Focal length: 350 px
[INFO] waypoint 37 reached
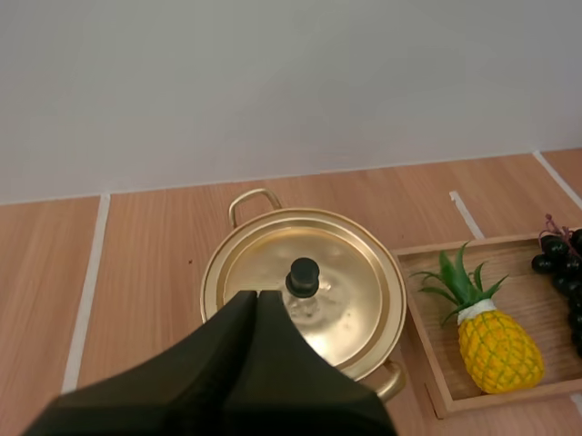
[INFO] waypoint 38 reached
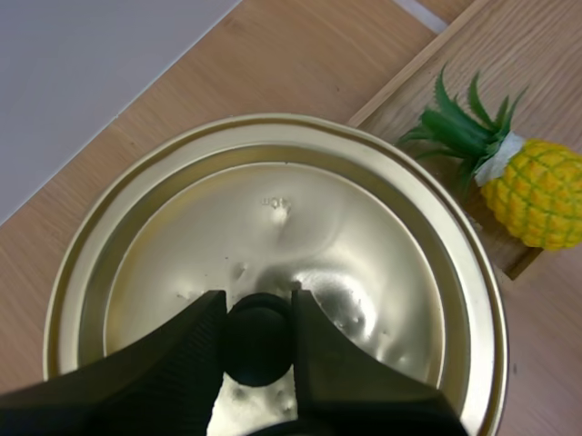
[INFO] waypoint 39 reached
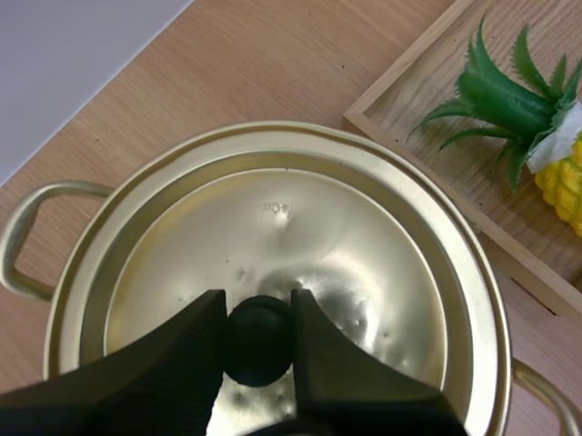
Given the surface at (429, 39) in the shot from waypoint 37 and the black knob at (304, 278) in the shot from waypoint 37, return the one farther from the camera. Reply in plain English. The surface at (429, 39) in the shot from waypoint 37 is deeper.
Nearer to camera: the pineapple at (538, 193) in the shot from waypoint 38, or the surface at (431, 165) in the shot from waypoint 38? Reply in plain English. The pineapple at (538, 193) in the shot from waypoint 38, by the look of it.
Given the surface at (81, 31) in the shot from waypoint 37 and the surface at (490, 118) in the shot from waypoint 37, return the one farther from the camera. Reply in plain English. The more distant is the surface at (490, 118) in the shot from waypoint 37.
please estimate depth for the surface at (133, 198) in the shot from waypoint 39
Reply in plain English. Approximately 145mm.
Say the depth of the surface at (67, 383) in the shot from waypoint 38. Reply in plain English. It's roughly 63mm from the lens.
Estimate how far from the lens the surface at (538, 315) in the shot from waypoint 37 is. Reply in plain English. 357mm.
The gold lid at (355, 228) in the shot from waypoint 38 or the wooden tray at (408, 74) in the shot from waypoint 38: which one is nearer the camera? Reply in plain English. The gold lid.
